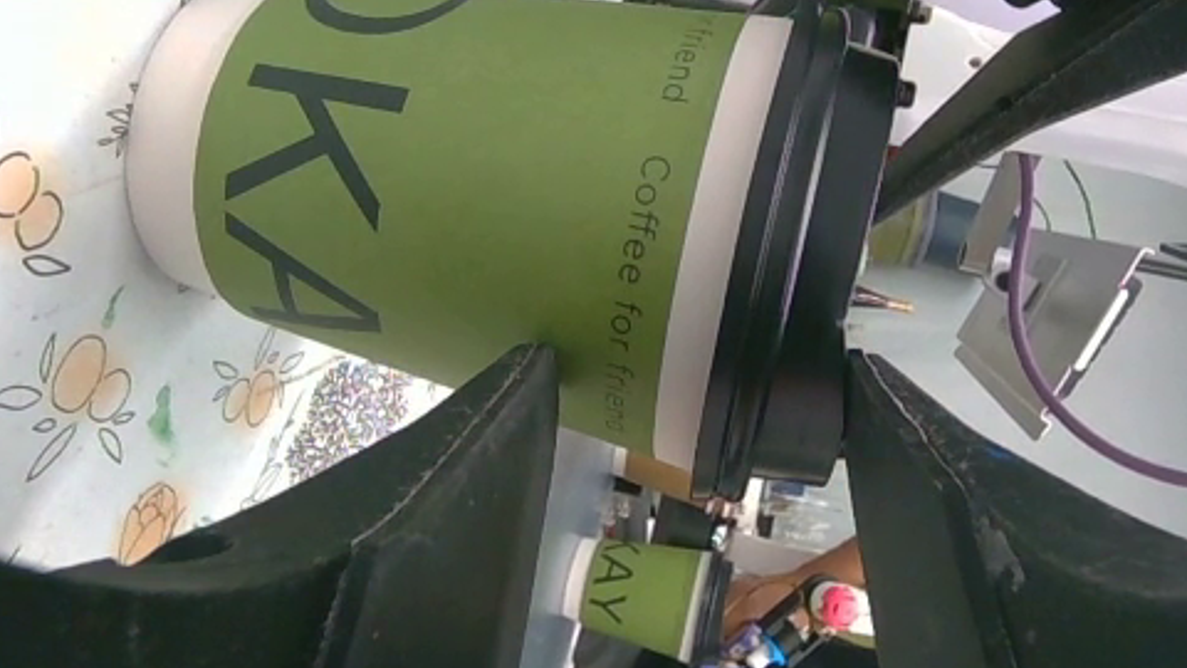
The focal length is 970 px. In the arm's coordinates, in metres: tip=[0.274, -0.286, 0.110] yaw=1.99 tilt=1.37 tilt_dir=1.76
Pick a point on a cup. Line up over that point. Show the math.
Cup: at (419, 176)
Going straight down, the gripper lands at: (405, 307)
Offset right in the picture ~ 0.015 m
Offset up in the picture ~ 0.015 m
Picture right, in the arm's axes = (cos(yaw), sin(yaw)) = (cos(1.99), sin(1.99)) = (-0.407, 0.913)
Picture up, in the arm's axes = (-sin(yaw), cos(yaw)) = (-0.913, -0.407)
Move = offset right * picture right + offset up * picture up = 0.015 * (-0.407, 0.913) + 0.015 * (-0.913, -0.407) = (-0.020, 0.008) m
Target = tip + move = (0.274, -0.286) + (-0.020, 0.008) = (0.254, -0.278) m
Distance to move = sqrt((-0.020)**2 + 0.008**2) = 0.022 m
Lined up before moving (within 0.02 m)? 0.022 >= 0.02, so no
